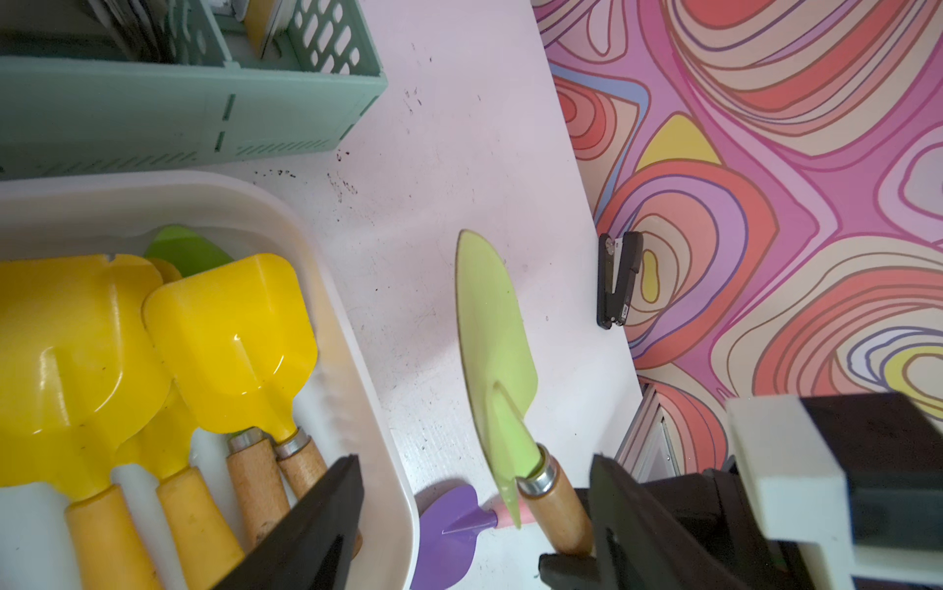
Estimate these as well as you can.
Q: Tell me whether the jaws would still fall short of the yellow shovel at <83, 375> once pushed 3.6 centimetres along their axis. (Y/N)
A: Y
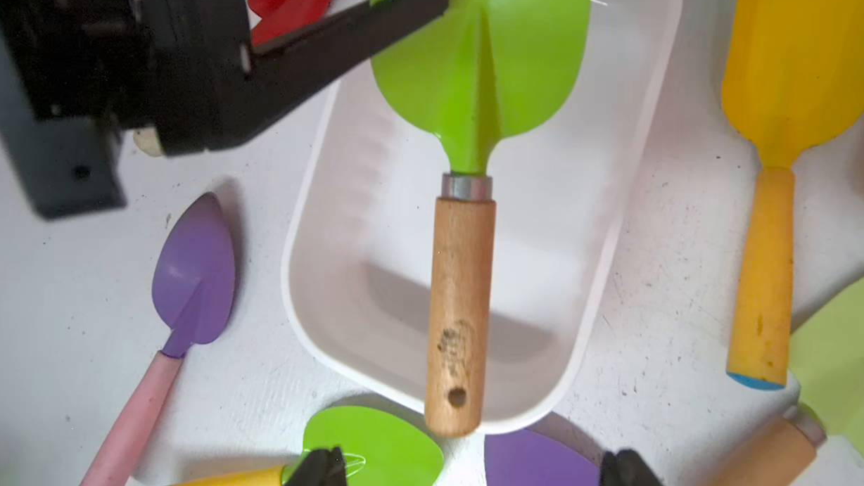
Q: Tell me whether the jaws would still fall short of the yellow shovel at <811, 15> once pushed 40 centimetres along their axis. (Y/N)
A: N
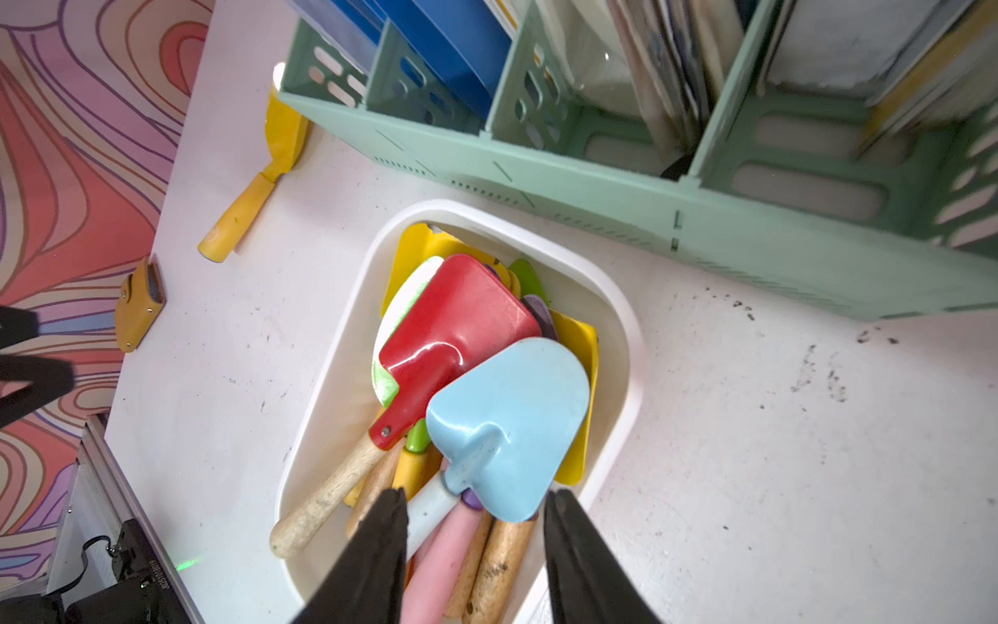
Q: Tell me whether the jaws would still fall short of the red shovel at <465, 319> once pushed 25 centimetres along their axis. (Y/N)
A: N
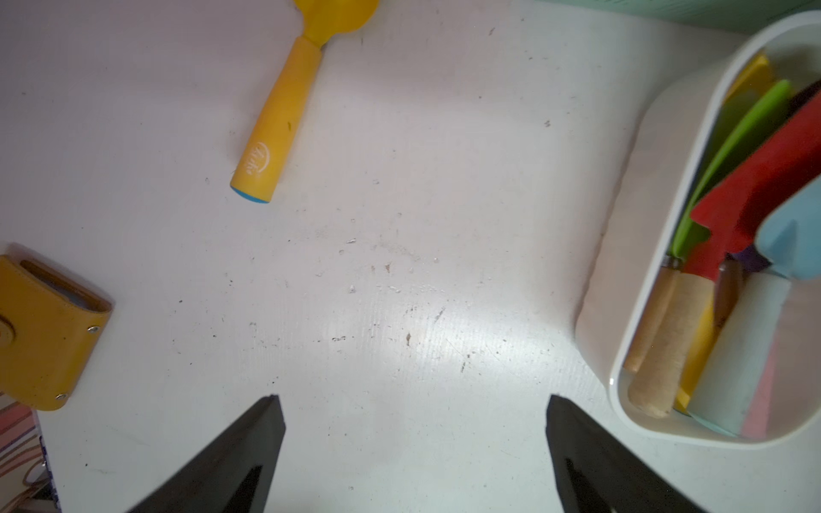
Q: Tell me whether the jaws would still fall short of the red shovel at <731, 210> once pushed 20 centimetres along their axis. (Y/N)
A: N
